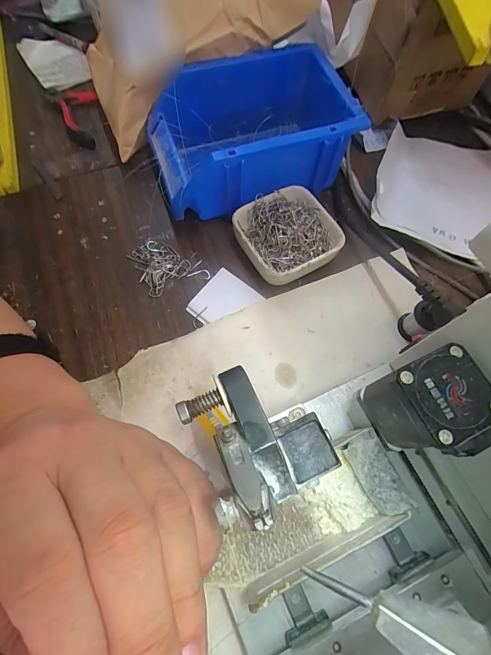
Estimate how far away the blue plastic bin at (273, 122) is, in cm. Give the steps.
Edges: (153, 154), (363, 108)
True span ≈ 20.9 cm
Span in pixels = √((363 − 153)² + (154 − 108)²) = 215 px
Focal length ≈ 330 px
Depth = focal length × true span ÷ span in pixels = 330 × 20.9 ÷ 215 = 32.1 cm
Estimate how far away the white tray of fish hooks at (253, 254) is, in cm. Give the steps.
Edges: (248, 258), (328, 213)
True span ≈ 8.6 cm
Span in pixels = √((328 − 248)² + (258 − 213)²) = 92 px
Depth = focal length × true span ÷ span in pixels = 330 × 8.6 ÷ 92 = 30.8 cm
